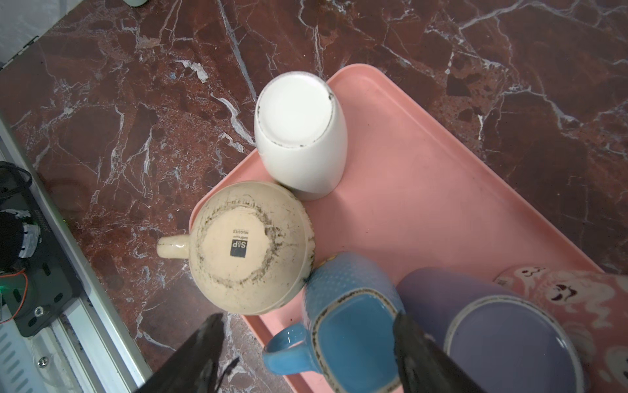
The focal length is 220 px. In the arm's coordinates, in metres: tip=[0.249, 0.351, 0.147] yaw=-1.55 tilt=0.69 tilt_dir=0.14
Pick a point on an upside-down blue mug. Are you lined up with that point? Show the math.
Upside-down blue mug: at (354, 326)
Spot straight below the gripper: (314, 304)
Offset right in the picture: about 0.023 m
Offset up in the picture: about -0.009 m
Picture right, in the arm's axes = (cos(yaw), sin(yaw)) = (cos(-1.55), sin(-1.55)) = (0.021, -1.000)
Picture up, in the arm's axes = (-sin(yaw), cos(yaw)) = (1.000, 0.021)
Move = offset right * picture right + offset up * picture up = 0.023 * (0.021, -1.000) + (-0.009) * (1.000, 0.021) = (-0.009, -0.023) m
New position = tip + move = (0.249, 0.351) + (-0.009, -0.023) = (0.240, 0.328) m
Length of the move = sqrt((-0.009)^2 + (-0.023)^2) = 0.025 m
Lined up (within 0.02 m)? 0.025 >= 0.02, so no
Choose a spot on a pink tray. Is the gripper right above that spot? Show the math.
Pink tray: at (407, 169)
Spot straight below the gripper: (314, 304)
Offset right in the picture: about 0.093 m
Offset up in the picture: about 0.108 m
Picture right, in the arm's axes = (cos(yaw), sin(yaw)) = (cos(-1.55), sin(-1.55)) = (0.021, -1.000)
Picture up, in the arm's axes = (-sin(yaw), cos(yaw)) = (1.000, 0.021)
Move = offset right * picture right + offset up * picture up = 0.093 * (0.021, -1.000) + 0.108 * (1.000, 0.021) = (0.110, -0.091) m
New position = tip + move = (0.249, 0.351) + (0.110, -0.091) = (0.359, 0.260) m
Length of the move = sqrt(0.110^2 + (-0.091)^2) = 0.143 m
Lined up (within 0.02 m)? 0.143 >= 0.02, so no
